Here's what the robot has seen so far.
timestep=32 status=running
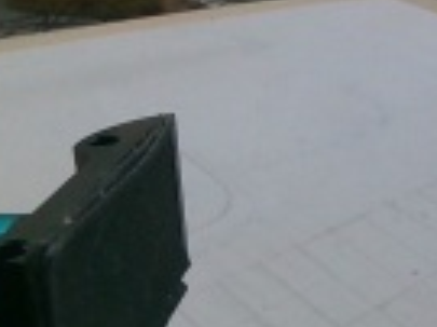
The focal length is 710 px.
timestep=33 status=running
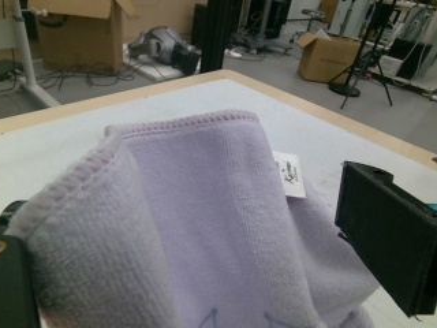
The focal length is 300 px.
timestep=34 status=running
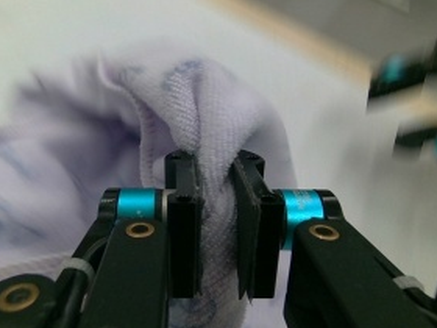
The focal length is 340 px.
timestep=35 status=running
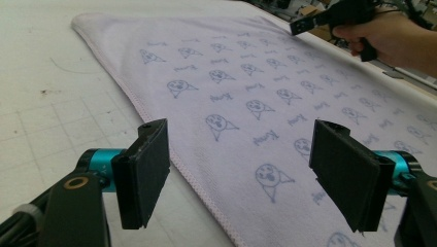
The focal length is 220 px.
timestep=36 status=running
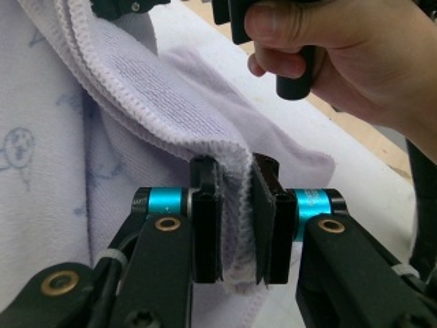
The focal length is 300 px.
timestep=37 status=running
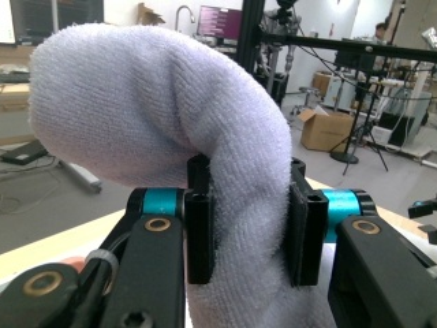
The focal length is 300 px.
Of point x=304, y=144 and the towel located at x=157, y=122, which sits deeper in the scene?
point x=304, y=144
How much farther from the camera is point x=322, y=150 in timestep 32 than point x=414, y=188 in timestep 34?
72 mm
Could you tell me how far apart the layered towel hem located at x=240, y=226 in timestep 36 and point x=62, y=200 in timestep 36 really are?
~85 mm
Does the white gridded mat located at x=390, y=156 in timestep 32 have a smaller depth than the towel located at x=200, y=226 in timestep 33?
no
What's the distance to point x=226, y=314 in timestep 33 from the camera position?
~104 mm
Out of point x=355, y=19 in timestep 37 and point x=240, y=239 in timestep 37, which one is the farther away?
point x=355, y=19 in timestep 37
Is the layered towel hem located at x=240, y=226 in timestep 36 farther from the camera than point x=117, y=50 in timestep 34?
no
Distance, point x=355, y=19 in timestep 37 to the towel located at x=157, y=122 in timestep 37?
~4890 mm
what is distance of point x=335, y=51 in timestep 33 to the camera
~2611 mm
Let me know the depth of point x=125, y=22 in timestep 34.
~325 mm
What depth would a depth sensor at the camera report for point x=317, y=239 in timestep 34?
~71 mm
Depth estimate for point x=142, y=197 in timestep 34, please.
~84 mm
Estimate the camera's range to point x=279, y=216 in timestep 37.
~78 mm
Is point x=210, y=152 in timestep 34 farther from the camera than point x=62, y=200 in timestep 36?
no
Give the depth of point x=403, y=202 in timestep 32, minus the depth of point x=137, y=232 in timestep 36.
261 mm
